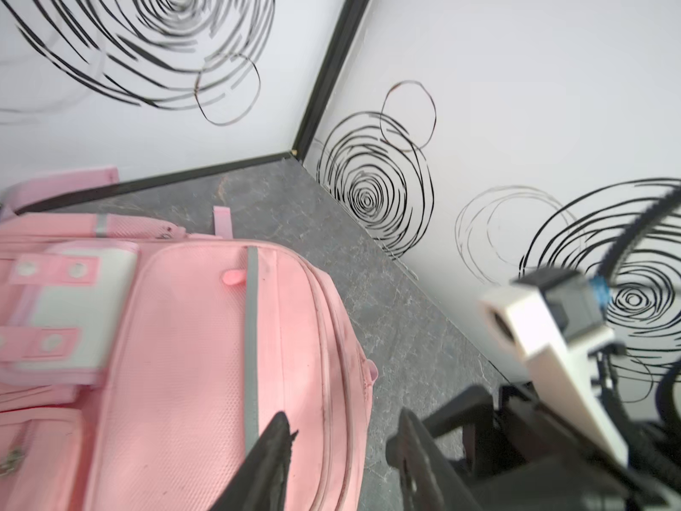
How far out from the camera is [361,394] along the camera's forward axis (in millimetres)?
283

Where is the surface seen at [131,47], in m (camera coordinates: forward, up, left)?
(0.360, 0.240, 0.258)

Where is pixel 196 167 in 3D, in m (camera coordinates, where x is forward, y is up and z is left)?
(0.545, 0.154, 0.271)

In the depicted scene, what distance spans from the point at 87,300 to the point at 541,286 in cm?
32.9

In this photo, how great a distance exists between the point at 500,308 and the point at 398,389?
13.41 inches

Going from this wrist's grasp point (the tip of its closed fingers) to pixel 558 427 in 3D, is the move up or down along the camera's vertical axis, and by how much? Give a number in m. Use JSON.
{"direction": "down", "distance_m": 0.034}

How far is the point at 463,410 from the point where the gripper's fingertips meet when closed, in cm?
12.9

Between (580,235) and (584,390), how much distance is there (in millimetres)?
434

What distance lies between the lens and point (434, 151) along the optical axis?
55.2 cm

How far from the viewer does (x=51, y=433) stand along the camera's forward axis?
0.632ft

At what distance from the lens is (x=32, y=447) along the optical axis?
0.19 meters

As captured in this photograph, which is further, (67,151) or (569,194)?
(569,194)

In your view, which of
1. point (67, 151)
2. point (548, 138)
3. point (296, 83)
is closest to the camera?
point (67, 151)

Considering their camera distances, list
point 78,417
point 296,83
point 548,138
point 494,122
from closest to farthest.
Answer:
1. point 78,417
2. point 548,138
3. point 494,122
4. point 296,83

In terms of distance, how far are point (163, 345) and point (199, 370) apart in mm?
34

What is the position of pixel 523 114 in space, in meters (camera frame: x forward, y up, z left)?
(0.451, 0.210, -0.292)

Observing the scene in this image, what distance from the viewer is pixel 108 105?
0.38m

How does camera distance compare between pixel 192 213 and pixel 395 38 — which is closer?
pixel 192 213

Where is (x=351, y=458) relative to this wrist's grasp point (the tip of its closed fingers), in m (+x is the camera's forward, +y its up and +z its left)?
(0.149, -0.111, -0.009)

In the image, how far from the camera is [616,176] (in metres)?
0.41

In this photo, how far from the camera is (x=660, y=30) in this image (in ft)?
1.13

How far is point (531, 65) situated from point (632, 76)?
0.396ft

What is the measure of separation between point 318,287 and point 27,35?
376 mm

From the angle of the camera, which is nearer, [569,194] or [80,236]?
[80,236]

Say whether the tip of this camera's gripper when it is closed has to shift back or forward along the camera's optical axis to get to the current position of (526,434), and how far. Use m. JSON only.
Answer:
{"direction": "forward", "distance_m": 0.063}

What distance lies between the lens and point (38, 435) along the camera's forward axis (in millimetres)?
191

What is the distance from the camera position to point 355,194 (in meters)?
0.70
